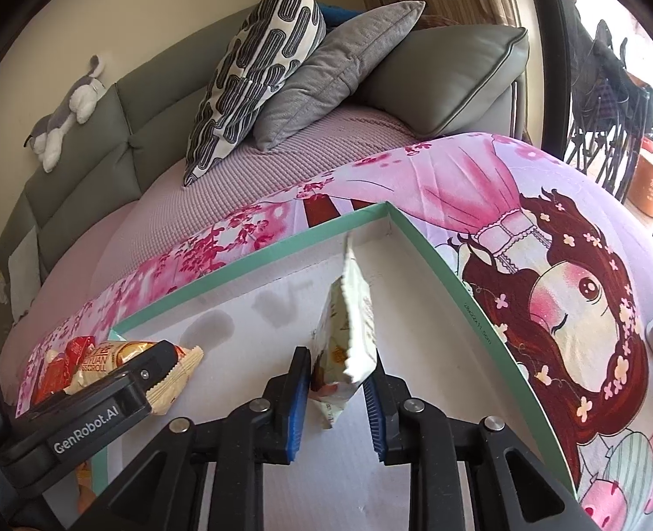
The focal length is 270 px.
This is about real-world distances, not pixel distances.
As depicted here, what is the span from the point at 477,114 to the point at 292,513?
0.50 meters

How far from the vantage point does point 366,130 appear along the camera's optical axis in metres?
0.38

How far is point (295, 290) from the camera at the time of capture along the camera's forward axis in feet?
0.66

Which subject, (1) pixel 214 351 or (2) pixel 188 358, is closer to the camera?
(2) pixel 188 358

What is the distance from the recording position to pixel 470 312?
0.12m

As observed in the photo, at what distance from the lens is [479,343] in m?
0.12

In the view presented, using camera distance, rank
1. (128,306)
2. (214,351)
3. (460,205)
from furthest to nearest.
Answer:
(128,306) → (460,205) → (214,351)

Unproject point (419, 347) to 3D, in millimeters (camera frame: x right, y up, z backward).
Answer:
(53, -46, -141)

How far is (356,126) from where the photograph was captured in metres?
0.40

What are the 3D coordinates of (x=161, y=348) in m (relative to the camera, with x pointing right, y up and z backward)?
(-0.099, -0.047, -0.132)

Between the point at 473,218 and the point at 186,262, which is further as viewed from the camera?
the point at 186,262

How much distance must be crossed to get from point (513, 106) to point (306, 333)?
50.4 centimetres

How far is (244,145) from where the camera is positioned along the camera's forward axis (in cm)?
45.2

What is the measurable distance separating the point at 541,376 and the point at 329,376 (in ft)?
0.39

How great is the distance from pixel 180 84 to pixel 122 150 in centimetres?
32.4

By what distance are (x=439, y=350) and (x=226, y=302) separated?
0.17 m

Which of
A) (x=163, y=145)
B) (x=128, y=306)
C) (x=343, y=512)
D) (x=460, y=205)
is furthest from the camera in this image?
(x=163, y=145)

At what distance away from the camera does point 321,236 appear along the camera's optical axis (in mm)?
202

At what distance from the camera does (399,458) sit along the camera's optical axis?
0.193 ft

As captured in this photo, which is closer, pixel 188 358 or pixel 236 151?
pixel 188 358

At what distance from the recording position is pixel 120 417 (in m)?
0.07

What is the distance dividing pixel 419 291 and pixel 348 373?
3.93 inches

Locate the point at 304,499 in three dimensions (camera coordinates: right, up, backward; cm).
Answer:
(-1.2, -12.0, -9.9)
